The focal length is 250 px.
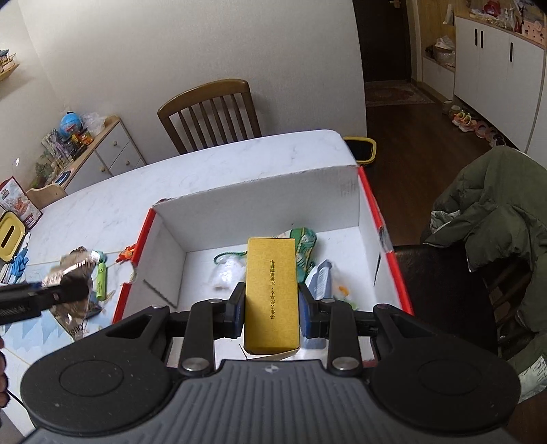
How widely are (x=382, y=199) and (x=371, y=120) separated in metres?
0.963

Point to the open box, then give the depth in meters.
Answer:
(259, 202), 0.325 meters

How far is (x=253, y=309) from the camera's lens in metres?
0.121

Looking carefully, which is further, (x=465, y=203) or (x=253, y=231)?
(x=465, y=203)

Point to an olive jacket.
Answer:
(495,232)

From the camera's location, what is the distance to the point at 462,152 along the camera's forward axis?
145.4cm

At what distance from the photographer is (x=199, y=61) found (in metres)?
0.980

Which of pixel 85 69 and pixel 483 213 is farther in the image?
pixel 85 69

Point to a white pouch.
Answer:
[227, 271]

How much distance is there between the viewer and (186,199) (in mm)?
321

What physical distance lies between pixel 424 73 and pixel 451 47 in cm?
59.1

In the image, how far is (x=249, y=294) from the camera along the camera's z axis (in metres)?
0.125

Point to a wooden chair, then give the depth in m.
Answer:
[207, 96], 1.024 m

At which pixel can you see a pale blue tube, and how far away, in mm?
(321, 278), 250 mm

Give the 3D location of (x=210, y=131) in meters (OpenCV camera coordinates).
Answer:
(-0.297, -0.468, 1.163)

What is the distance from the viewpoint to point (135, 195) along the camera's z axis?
1.873ft

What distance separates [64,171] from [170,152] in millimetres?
633

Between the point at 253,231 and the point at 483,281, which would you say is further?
the point at 483,281

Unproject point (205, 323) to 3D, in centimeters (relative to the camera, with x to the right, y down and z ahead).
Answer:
(-2.1, 3.2, 7.8)

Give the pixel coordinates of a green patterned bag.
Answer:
(304, 249)

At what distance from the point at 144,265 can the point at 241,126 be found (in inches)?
39.28

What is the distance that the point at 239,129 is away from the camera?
3.883 feet

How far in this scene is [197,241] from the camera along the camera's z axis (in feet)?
1.251
